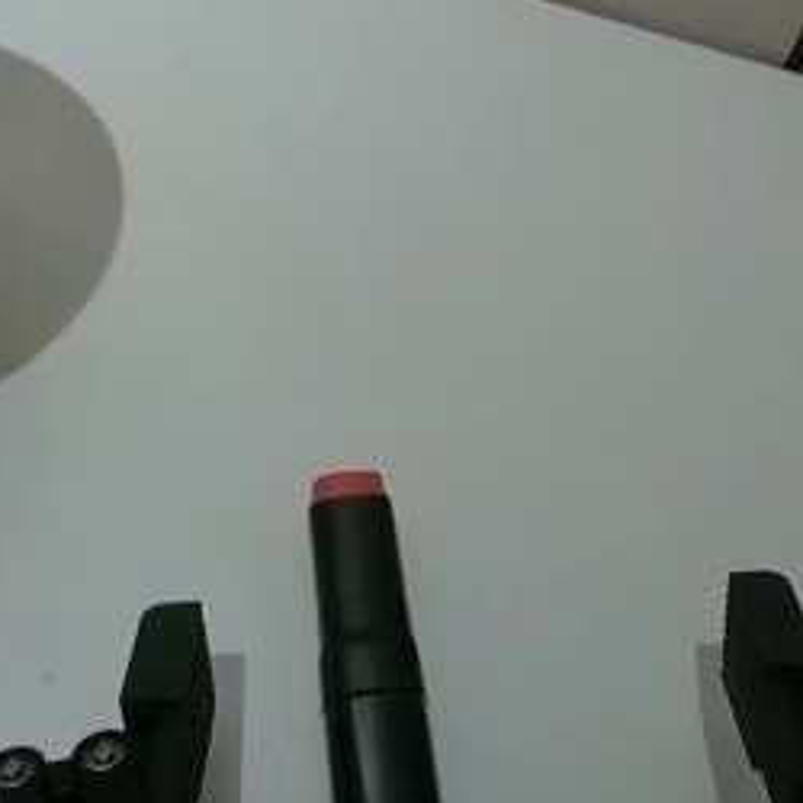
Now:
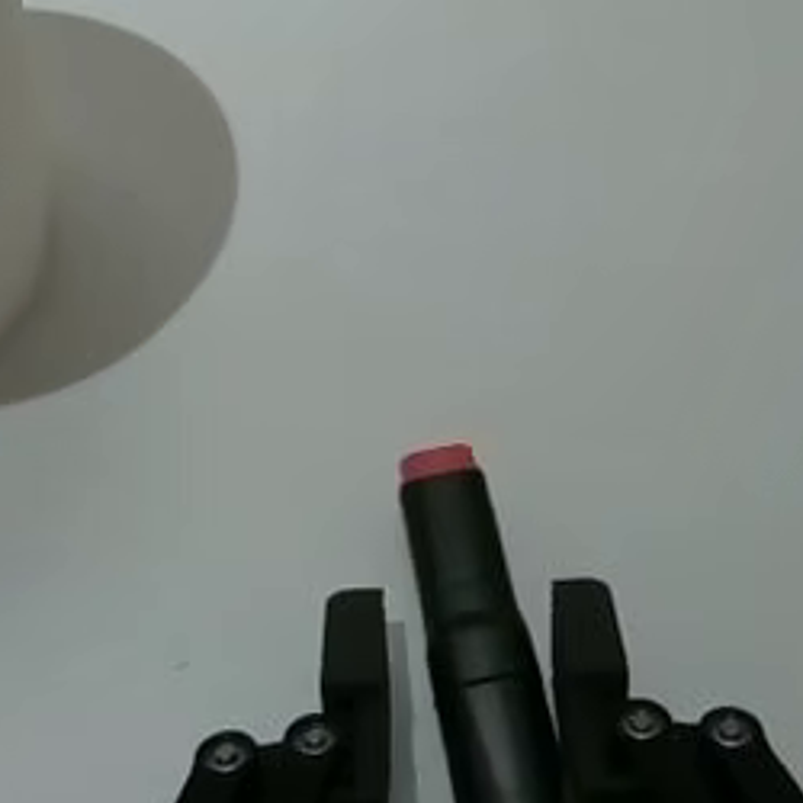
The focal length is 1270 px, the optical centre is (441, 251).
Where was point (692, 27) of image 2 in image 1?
[566, 72]
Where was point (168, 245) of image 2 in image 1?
[53, 269]
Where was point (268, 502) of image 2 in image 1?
[140, 522]
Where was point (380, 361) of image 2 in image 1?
[254, 388]
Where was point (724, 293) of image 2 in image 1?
[582, 330]
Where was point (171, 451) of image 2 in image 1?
[49, 471]
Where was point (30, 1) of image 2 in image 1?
out of view
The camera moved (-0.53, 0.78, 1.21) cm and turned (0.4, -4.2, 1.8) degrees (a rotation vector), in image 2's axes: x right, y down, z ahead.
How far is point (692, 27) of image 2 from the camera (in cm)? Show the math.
In image 1: (566, 72)
Lens distortion: small
Without the rotation = (566, 72) rotated by (-0.4, 4.2, -1.8) degrees = (655, 74)
Disparity in y = 74 - 27 = 47 px
Pixels from centre = 74 - 251 = -177 px
Depth = (focal length * move down - pixels from centre * move ahead) / disparity = (1270 * 0.78 - (-177) * 1.21) / 47 = (990.6 - (-214.17)) / 47 = 1204.77 / 47 = 25.6 cm
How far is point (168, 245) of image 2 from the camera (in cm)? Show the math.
In image 1: (53, 269)
Lens distortion: small
Without the rotation = (53, 269) rotated by (-0.4, 4.2, -1.8) degrees = (154, 288)
Disparity in y = 288 - 245 = 43 px
Pixels from centre = 288 - 251 = 37 px
Depth = (focal length * move down - pixels from centre * move ahead) / disparity = (1270 * 0.78 - 37 * 1.21) / 43 = (990.6 - 44.77) / 43 = 945.83 / 43 = 22.0 cm
